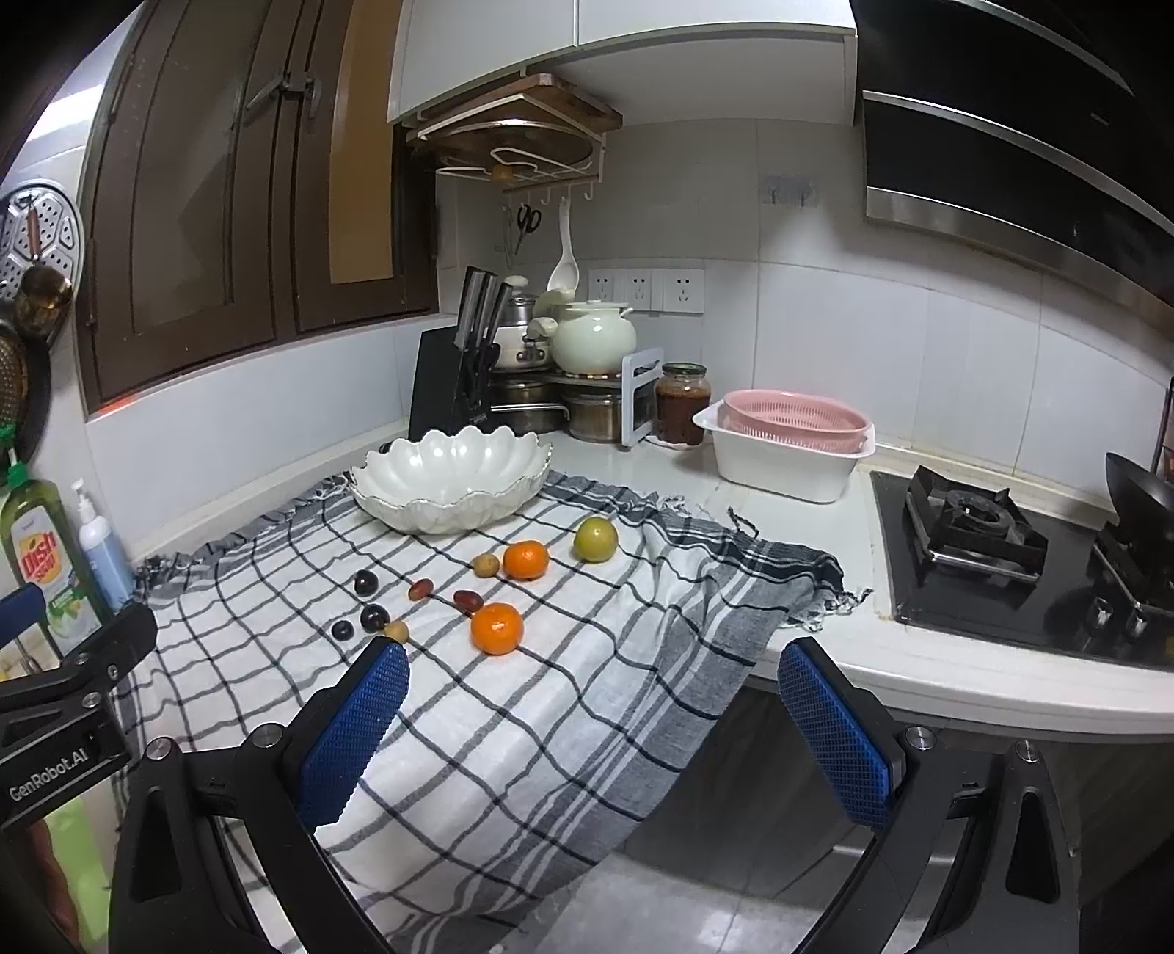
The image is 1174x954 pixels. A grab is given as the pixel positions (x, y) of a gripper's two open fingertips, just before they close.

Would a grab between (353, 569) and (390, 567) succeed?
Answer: No

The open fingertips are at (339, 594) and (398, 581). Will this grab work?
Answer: Yes

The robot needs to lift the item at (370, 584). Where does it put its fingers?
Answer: [[349, 589], [387, 586]]

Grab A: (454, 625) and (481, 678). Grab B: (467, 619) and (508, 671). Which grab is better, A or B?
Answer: B

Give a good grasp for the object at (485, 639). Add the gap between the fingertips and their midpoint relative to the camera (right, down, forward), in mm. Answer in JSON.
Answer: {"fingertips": [[453, 651], [544, 630]], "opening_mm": 81, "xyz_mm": [-80, 115, 366]}

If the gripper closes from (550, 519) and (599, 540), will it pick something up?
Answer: No

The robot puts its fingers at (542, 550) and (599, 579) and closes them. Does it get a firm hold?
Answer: No

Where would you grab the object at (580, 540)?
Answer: [[566, 550], [627, 549]]

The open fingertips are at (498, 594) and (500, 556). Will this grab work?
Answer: No

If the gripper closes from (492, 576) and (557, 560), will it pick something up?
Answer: Yes

